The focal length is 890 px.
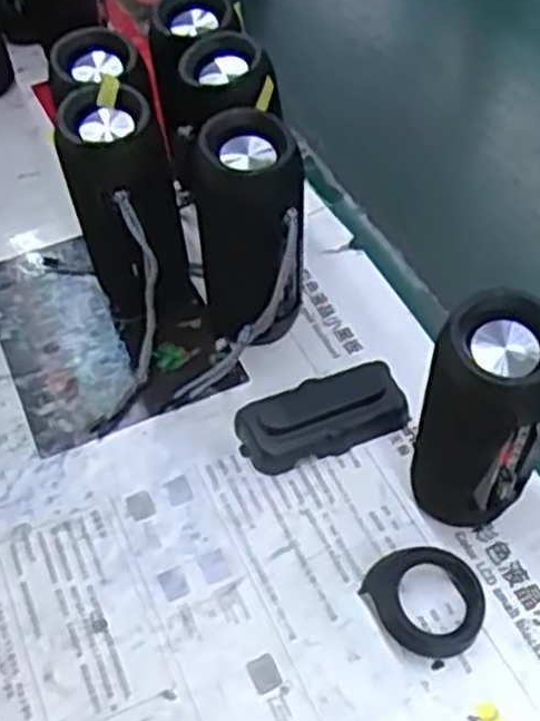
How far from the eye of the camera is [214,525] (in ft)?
1.74

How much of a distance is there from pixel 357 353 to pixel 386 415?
0.215 feet

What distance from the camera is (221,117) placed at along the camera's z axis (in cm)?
53.2

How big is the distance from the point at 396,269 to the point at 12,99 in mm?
432

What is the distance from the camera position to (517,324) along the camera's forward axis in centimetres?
42.2

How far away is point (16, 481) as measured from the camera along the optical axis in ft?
1.85

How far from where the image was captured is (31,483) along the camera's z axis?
562mm

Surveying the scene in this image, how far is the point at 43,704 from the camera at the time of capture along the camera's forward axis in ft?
1.53

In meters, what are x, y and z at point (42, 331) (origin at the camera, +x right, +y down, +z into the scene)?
(-0.163, -0.020, 0.651)

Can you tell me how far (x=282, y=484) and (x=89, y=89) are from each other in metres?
0.27

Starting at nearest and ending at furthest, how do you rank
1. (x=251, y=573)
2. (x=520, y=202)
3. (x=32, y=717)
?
(x=32, y=717), (x=251, y=573), (x=520, y=202)

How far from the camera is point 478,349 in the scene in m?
0.43

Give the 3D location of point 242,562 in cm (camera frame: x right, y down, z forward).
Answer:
(-1.6, 11.8, 51.4)

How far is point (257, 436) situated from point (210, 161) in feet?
0.55

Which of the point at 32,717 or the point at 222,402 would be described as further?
the point at 222,402

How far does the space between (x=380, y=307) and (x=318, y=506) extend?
167mm

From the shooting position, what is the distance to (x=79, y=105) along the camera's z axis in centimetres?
56.7

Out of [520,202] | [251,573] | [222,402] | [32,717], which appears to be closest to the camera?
[32,717]

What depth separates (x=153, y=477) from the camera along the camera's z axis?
0.56m

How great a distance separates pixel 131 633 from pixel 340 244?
1.097ft

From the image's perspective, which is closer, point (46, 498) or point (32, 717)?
point (32, 717)

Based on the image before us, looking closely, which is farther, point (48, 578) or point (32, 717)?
point (48, 578)

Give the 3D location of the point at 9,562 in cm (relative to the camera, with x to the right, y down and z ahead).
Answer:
(-15.3, 11.9, 52.6)
